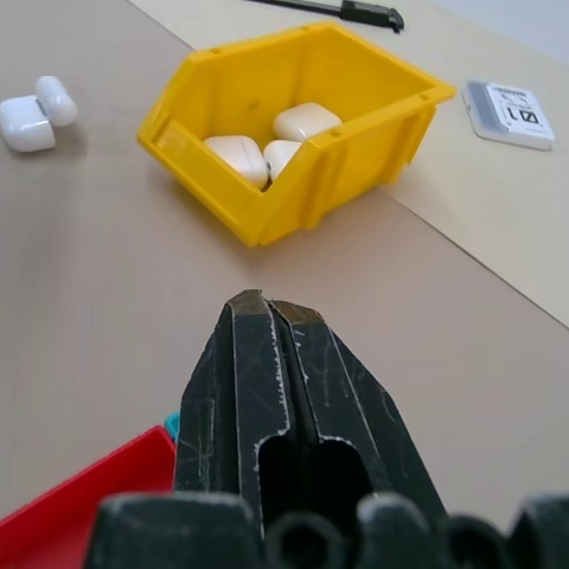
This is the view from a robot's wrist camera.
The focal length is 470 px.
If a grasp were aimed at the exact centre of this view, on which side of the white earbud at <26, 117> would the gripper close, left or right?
Right

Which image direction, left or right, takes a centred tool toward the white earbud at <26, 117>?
Left

